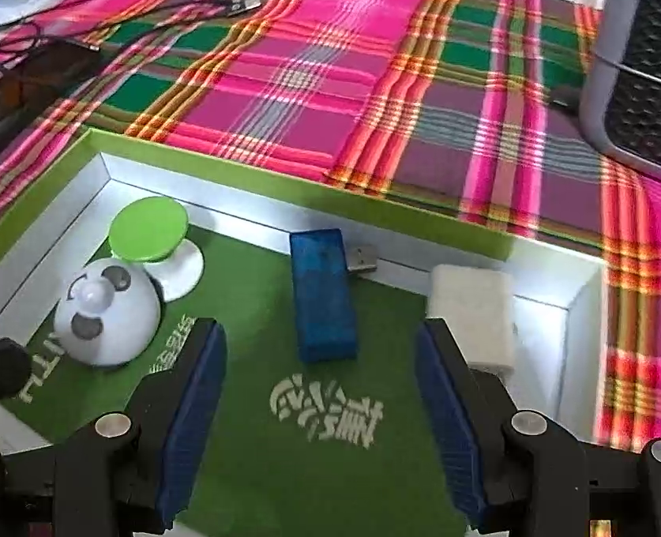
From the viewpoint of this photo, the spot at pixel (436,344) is 10.6 centimeters away.
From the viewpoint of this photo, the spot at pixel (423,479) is 15.2 centimeters away.
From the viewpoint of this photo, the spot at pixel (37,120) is 27.7 centimeters away.
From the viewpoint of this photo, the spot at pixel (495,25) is 34.4 centimeters away.
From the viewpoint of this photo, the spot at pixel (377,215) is 18.6 centimeters away.
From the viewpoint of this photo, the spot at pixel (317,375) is 17.6 centimeters away.
